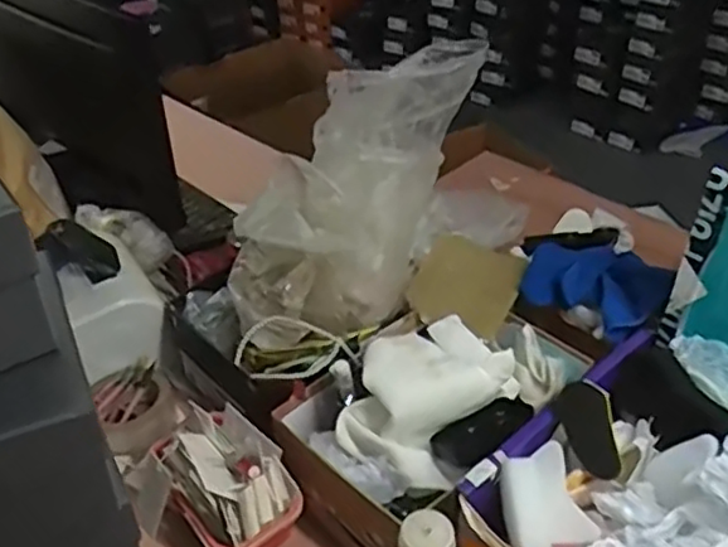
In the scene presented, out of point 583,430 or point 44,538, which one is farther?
point 583,430

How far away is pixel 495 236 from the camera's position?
971 mm

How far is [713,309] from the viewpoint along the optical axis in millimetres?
712

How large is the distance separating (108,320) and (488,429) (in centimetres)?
44.0

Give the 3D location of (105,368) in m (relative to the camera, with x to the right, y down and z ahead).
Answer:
(-0.302, 0.111, 0.882)

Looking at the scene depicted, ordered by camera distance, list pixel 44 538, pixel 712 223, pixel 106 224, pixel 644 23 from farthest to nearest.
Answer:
1. pixel 644 23
2. pixel 106 224
3. pixel 712 223
4. pixel 44 538

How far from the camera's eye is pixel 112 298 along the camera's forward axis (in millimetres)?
871

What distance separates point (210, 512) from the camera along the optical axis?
0.697 m

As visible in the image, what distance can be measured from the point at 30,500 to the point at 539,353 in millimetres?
546

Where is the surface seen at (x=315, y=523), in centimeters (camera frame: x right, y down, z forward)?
(-4.8, 24.6, 74.3)

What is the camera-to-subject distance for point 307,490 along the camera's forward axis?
735 millimetres

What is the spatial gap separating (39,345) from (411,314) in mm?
500

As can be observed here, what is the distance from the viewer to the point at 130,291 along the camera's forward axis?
0.884 m

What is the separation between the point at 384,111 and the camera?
2.744ft

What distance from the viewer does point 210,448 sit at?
743mm

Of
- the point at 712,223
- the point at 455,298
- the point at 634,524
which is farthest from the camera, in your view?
the point at 455,298

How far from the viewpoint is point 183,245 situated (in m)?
1.141

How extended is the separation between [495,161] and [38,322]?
1042 millimetres

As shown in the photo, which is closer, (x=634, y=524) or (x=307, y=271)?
(x=634, y=524)

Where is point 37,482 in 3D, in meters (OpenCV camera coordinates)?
(-0.174, 0.111, 0.402)

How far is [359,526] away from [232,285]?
12.96 inches

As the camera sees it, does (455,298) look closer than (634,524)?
No

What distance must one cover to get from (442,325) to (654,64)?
2209mm
